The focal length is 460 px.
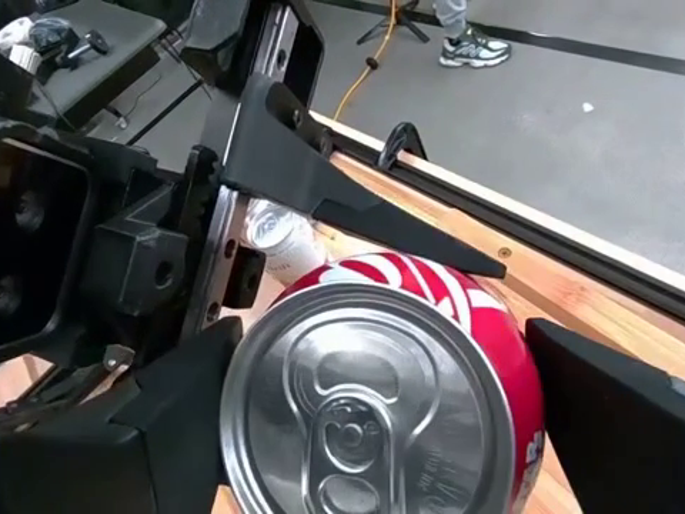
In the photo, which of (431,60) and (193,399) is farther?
(431,60)

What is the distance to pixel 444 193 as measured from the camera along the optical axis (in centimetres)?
55.5

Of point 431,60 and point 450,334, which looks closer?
point 450,334

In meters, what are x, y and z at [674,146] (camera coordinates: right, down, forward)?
(1.045, -0.348, 1.424)

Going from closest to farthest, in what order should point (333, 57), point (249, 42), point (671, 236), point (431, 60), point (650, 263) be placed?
point (249, 42) < point (650, 263) < point (671, 236) < point (431, 60) < point (333, 57)

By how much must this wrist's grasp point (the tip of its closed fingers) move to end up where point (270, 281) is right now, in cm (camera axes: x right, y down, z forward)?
(-10.3, 1.3, 47.5)

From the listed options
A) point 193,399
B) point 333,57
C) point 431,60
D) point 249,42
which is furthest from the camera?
point 333,57

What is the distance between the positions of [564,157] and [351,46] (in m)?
1.333

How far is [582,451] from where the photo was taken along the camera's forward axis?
82 mm

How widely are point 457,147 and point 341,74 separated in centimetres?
83.6

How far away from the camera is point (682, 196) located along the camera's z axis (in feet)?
4.357

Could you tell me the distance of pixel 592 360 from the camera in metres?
0.080

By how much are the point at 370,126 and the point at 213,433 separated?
2009mm

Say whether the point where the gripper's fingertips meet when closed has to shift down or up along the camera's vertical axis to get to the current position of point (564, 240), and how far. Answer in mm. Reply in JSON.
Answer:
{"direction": "up", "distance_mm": 35}

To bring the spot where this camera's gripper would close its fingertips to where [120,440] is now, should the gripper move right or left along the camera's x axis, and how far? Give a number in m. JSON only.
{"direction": "left", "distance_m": 0.040}

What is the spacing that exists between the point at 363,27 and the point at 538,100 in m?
1.144

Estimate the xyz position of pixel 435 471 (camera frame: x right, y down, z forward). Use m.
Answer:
(0.016, 0.036, 0.077)

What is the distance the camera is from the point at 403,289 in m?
0.088

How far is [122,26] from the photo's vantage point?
3.200 feet

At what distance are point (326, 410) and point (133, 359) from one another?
0.073 meters

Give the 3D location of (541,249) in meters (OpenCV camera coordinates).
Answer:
(0.205, -0.008, 0.472)

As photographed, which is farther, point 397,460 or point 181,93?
point 181,93

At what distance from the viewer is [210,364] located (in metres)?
0.082

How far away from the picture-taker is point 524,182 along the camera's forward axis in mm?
1557

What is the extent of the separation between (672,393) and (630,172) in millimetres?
1638

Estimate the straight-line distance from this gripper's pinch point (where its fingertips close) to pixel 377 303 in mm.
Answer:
29

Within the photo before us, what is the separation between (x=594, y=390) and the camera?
78mm
